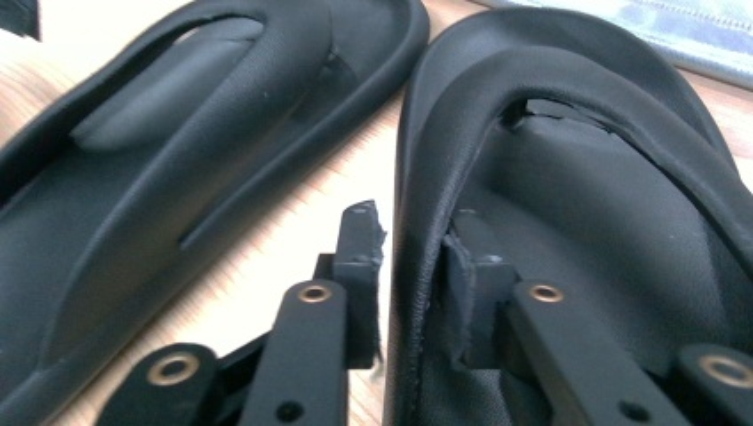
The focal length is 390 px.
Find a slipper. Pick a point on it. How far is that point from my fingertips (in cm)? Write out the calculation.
Where the fingertips would meet: at (406, 235), depth ≈ 11.2 cm
Slipper: at (150, 165), depth ≈ 12.0 cm
Ahead = object depth - fingertip depth = 12.0 - 11.2 = 0.8 cm
Right of the fingertips ≈ -7.9 cm
Down from the fingertips ≈ -2.1 cm
Total distance = √(ahead² + right² + down²) = √(0.8² + (-7.9)² + (-2.1)²) = 8.2 cm
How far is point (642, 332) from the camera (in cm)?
10.5
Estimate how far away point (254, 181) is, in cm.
15.1
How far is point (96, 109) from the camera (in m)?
0.17
